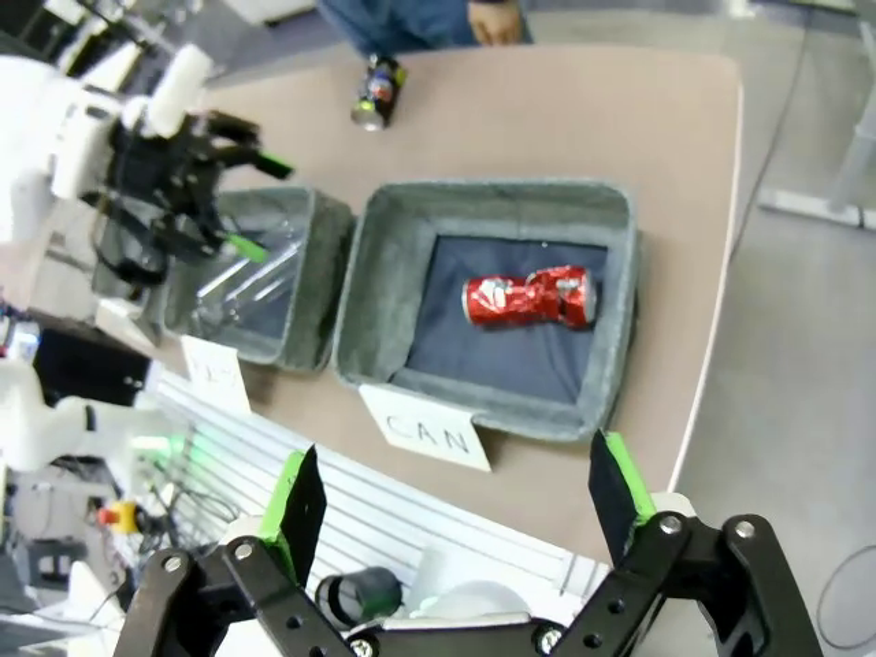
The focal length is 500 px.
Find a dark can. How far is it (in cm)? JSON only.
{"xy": [385, 78], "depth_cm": 66.6}
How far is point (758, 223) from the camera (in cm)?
118.8
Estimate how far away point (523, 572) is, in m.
0.585
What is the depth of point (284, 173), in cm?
45.7
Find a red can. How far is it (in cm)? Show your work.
Location: (557, 293)
Opposite edges: (463, 297), (596, 297)
Span in the image = 596 - 463 = 133 px
Actual span ~ 13.0 cm
Distance = focal length * actual span / span in the image = 500 * 13.0 / 133 = 48.9 cm
